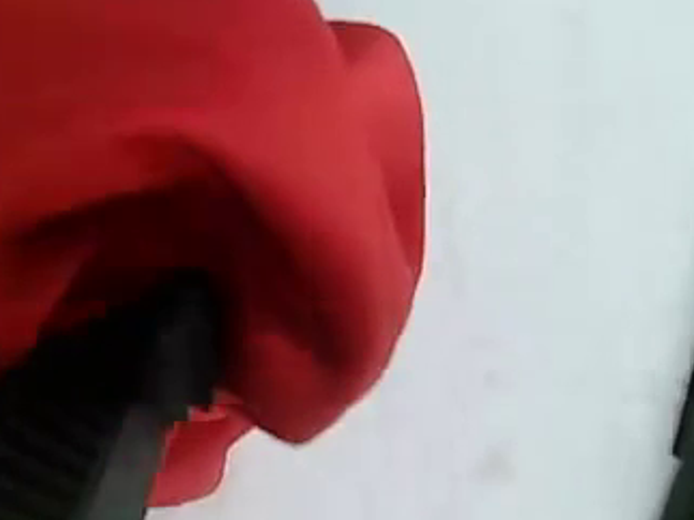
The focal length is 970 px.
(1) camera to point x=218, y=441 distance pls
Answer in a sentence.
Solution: The estimated depth of point x=218, y=441 from the camera is 18.1 cm.
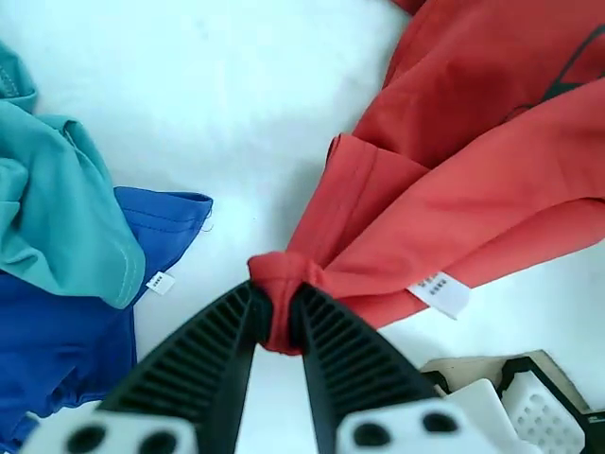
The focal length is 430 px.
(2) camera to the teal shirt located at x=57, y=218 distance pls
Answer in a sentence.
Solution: The estimated depth of the teal shirt located at x=57, y=218 from the camera is 18.5 cm.
